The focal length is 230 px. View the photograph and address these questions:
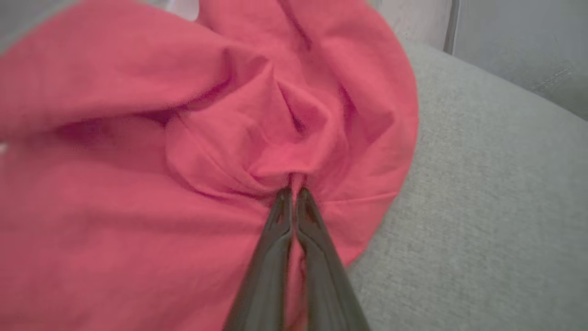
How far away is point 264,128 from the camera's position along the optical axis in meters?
0.098

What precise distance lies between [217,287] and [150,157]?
0.058 meters

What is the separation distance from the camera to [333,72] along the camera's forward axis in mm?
109

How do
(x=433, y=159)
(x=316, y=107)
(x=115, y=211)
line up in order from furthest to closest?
(x=433, y=159)
(x=316, y=107)
(x=115, y=211)

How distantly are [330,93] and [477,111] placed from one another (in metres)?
0.119

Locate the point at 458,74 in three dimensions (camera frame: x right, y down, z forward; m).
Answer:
(0.128, -0.078, 0.169)

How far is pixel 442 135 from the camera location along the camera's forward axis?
0.138m

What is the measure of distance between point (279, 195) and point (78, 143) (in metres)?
0.082

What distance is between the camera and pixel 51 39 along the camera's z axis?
0.080m

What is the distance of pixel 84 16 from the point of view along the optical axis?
0.088 metres

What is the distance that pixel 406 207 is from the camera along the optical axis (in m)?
0.114

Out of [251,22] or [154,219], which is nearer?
[154,219]

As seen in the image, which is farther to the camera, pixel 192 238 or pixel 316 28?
pixel 316 28

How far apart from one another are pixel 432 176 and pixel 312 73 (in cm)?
8.6

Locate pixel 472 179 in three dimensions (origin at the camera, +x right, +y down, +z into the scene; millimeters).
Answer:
(102, 3, 125)

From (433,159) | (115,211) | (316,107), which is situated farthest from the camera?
(433,159)

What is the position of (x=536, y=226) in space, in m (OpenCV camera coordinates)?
(0.133, 0.028, 0.116)

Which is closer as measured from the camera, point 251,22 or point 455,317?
point 455,317

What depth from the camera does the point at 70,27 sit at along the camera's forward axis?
0.276 ft

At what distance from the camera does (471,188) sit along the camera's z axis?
0.123 meters

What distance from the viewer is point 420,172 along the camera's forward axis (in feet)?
0.405

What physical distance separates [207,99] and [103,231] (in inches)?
2.55

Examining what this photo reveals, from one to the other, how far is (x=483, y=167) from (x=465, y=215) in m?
0.038
